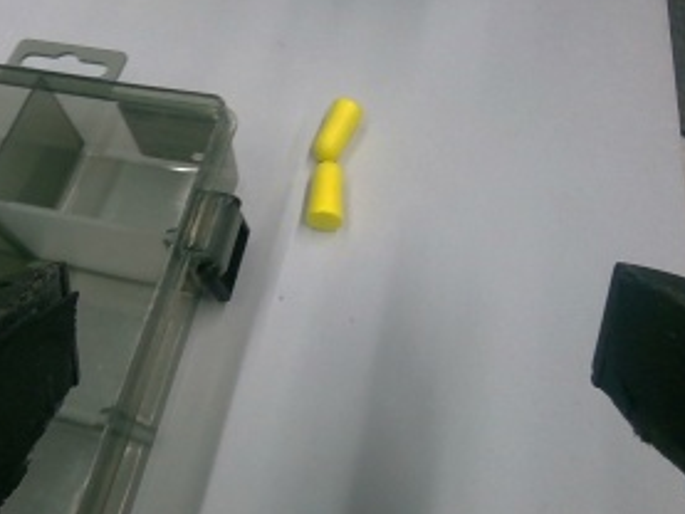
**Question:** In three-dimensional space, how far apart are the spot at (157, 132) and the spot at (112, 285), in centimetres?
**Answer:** ~5.5 centimetres

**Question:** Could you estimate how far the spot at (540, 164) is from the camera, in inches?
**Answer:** ~8.1 inches

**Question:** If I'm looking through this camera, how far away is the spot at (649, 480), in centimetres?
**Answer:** ~16.3 centimetres

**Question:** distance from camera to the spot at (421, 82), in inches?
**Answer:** ~8.7 inches

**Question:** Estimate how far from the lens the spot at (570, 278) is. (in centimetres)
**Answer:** ~18.8 centimetres

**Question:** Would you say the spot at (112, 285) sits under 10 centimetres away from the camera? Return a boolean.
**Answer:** false

